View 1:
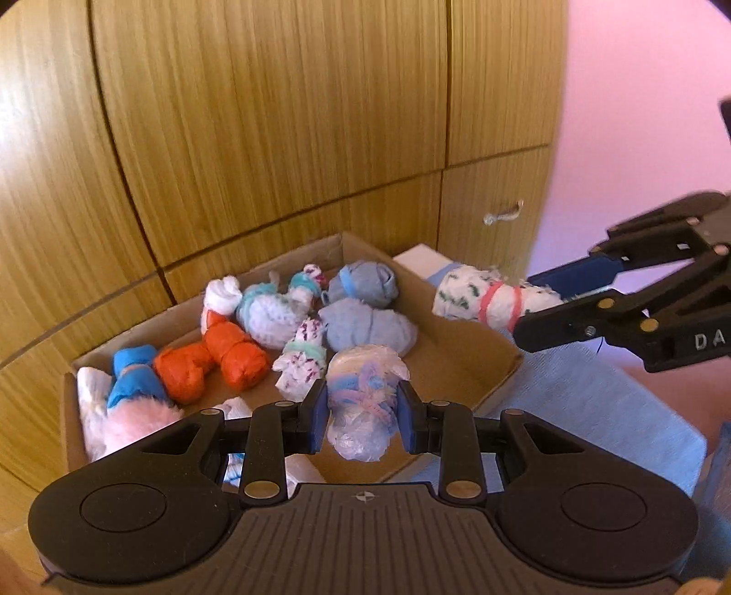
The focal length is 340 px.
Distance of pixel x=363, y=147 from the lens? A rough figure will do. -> 30 cm
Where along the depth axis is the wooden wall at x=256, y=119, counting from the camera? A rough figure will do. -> 22 cm
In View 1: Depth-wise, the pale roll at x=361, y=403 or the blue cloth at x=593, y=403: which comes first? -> the pale roll
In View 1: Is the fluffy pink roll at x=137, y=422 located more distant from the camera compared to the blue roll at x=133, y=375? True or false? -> false
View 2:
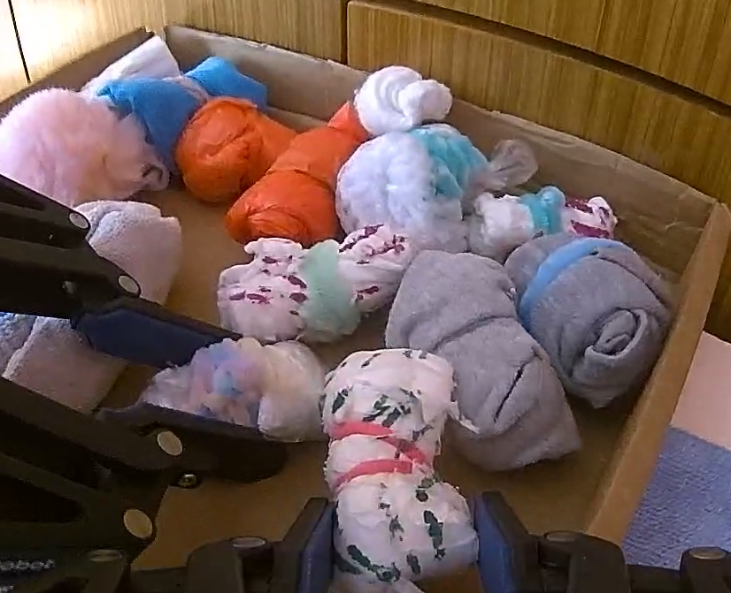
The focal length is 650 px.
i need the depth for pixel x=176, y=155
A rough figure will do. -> 23 cm
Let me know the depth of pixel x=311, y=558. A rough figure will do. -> 9 cm
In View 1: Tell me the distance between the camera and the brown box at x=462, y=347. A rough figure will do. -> 24 cm
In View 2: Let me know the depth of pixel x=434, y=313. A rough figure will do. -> 15 cm
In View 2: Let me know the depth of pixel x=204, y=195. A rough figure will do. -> 23 cm
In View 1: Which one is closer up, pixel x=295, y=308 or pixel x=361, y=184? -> pixel x=295, y=308
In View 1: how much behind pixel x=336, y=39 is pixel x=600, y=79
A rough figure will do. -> 16 cm
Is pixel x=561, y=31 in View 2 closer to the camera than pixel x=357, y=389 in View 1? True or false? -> false
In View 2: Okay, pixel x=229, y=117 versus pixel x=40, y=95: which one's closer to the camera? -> pixel x=40, y=95
